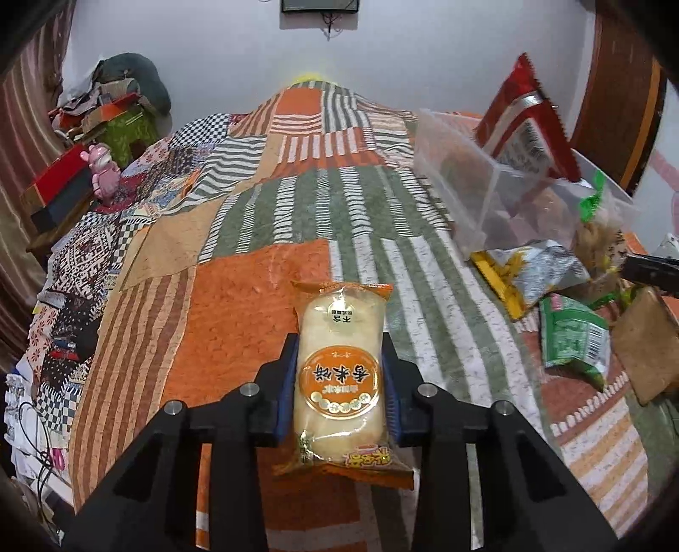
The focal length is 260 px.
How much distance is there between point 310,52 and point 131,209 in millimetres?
1237

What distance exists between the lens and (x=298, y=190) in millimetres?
240

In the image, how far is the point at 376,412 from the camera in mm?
86

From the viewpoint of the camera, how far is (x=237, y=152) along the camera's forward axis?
427mm

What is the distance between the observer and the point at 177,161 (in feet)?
2.21

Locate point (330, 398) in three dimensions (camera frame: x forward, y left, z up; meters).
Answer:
(0.087, 0.004, -0.045)

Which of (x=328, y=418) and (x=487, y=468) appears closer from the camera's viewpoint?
(x=487, y=468)

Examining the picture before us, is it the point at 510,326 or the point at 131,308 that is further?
the point at 131,308

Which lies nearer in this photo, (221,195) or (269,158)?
(221,195)

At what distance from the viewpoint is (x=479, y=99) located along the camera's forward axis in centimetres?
124.6

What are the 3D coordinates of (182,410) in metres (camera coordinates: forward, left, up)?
(0.062, 0.049, -0.042)

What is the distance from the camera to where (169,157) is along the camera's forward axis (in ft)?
2.27

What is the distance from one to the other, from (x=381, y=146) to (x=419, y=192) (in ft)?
0.89

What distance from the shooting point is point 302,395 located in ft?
0.29

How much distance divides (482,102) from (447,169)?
1.73 m

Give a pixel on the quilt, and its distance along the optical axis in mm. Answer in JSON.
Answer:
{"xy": [238, 306], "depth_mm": 163}

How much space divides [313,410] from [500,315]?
0.395ft

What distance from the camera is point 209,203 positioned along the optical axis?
0.27 meters
